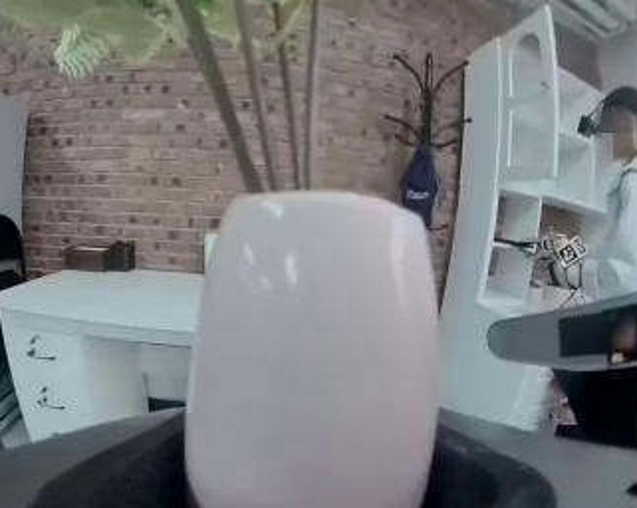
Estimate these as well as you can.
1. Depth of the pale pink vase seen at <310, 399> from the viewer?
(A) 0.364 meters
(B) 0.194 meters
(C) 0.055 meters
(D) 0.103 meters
C
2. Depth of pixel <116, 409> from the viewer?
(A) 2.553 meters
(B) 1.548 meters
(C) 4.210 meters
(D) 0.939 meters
D
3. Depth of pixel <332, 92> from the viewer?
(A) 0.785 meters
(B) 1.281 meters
B
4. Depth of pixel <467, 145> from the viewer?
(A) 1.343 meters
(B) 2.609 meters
A
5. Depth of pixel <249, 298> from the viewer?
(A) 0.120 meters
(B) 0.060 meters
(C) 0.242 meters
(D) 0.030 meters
B
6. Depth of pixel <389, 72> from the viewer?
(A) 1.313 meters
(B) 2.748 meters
A
